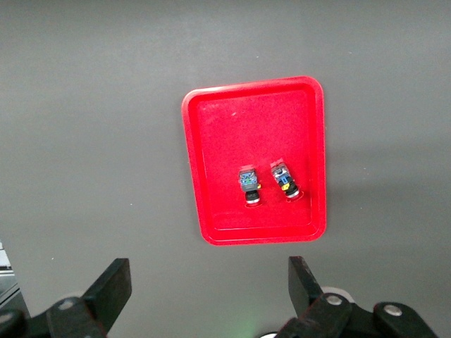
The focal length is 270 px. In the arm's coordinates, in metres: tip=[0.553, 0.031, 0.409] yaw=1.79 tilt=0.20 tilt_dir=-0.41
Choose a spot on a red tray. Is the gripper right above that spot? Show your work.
Red tray: pixel (211, 141)
Spot straight below the gripper: (245, 152)
Error right in the image ≈ -0.070 m
Error up in the image ≈ 0.025 m
Image right, in the arm's axes = (cos(yaw), sin(yaw)) = (cos(1.79), sin(1.79)) = (-0.217, 0.976)
Image up, in the arm's axes = (-sin(yaw), cos(yaw)) = (-0.976, -0.217)
Move = error right · image right + error up · image up = -0.070 · (-0.217, 0.976) + 0.025 · (-0.976, -0.217) = (-0.009, -0.074) m
Goal = tip + move = (0.553, 0.031) + (-0.009, -0.074) = (0.544, -0.043) m
Distance to move = √((-0.009)² + (-0.074)²) = 0.075 m
Lined up (within 0.02 m)? 0.075 ≥ 0.02, so no
